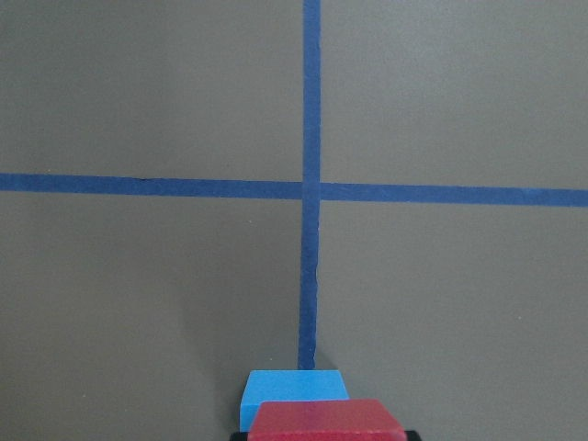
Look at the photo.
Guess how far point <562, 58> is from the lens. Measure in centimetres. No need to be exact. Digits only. 24
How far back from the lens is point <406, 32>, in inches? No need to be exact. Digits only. 10
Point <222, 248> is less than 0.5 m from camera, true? Yes.
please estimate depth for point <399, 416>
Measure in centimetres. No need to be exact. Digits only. 24
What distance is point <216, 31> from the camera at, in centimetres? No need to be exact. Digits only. 24
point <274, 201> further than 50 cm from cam No.
